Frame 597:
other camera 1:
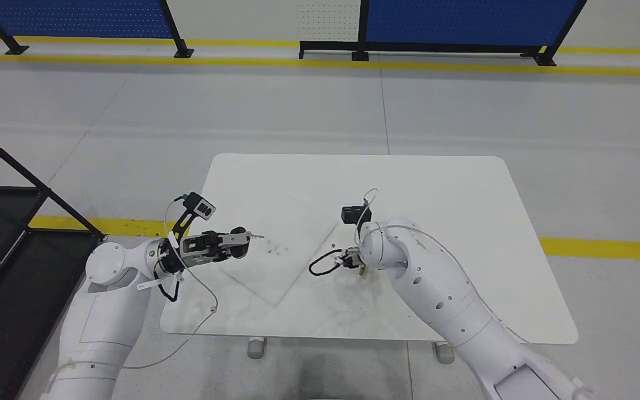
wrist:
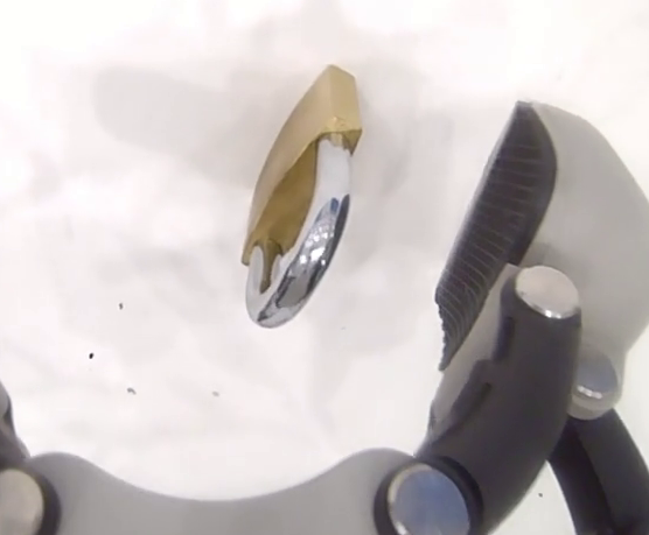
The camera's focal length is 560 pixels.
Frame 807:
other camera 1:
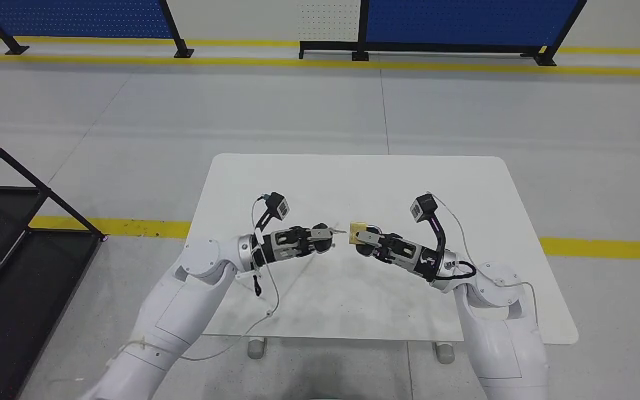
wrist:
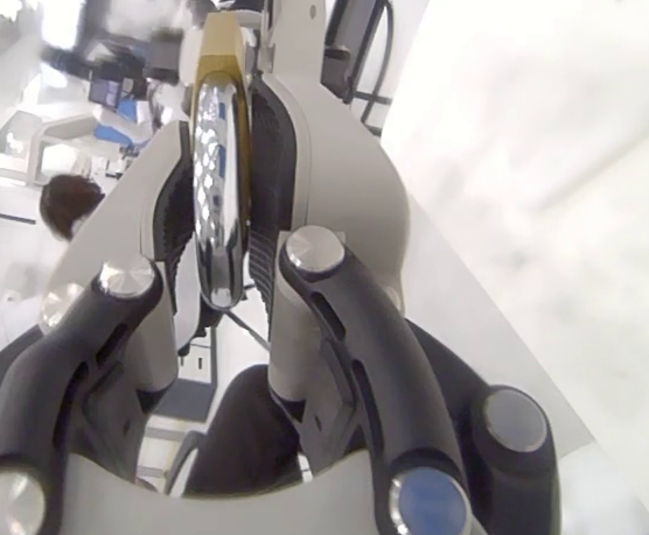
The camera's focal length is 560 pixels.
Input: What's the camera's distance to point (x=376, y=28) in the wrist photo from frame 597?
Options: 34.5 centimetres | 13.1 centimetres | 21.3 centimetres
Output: 13.1 centimetres
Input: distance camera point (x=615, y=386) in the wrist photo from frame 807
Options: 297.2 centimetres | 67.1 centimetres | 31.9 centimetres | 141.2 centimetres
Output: 31.9 centimetres
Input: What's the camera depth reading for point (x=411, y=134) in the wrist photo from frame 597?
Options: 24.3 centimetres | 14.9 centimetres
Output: 14.9 centimetres
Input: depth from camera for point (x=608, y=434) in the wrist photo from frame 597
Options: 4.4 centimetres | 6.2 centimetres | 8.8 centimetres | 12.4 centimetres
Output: 8.8 centimetres
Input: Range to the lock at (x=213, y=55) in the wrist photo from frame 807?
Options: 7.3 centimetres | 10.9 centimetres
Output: 10.9 centimetres
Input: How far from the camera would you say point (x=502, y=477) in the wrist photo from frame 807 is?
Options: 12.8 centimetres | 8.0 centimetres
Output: 8.0 centimetres
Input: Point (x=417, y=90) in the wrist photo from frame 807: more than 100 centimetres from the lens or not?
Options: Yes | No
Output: No
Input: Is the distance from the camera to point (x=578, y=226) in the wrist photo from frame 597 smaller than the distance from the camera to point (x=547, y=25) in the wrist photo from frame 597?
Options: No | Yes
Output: Yes
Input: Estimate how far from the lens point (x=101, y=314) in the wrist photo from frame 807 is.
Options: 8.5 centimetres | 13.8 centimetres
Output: 8.5 centimetres
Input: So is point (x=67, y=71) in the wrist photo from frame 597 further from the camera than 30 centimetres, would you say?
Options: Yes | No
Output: No
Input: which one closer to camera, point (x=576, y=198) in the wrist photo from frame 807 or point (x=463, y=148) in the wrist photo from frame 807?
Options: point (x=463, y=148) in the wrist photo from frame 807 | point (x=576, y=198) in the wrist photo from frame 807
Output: point (x=576, y=198) in the wrist photo from frame 807
